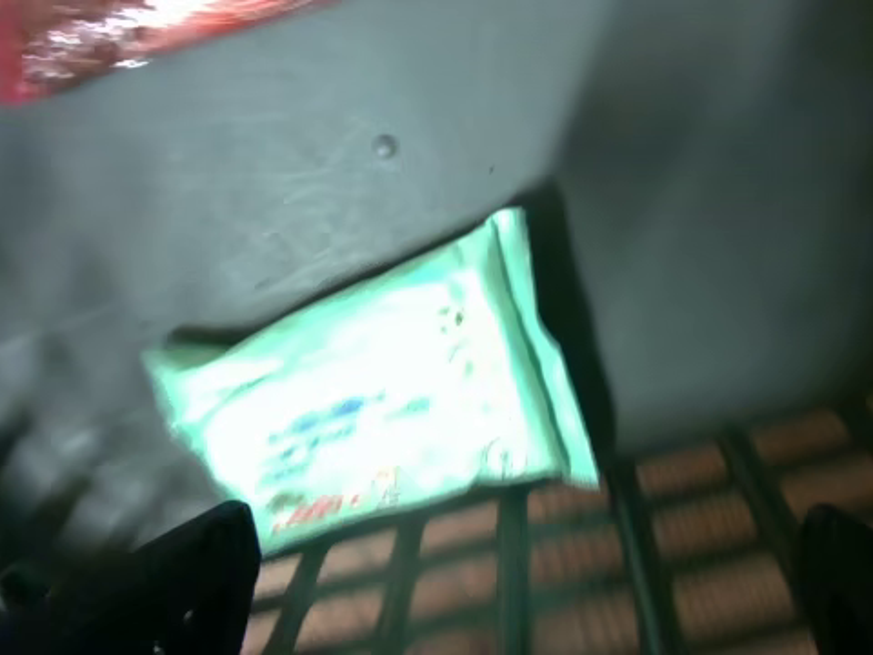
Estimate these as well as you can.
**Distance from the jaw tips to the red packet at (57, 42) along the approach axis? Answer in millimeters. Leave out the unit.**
98

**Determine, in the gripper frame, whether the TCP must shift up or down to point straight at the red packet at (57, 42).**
up

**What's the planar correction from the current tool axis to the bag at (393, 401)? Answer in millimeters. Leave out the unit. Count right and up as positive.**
(-37, -25)

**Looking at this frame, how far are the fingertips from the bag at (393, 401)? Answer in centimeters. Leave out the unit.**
9.0

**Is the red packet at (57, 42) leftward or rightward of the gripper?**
left

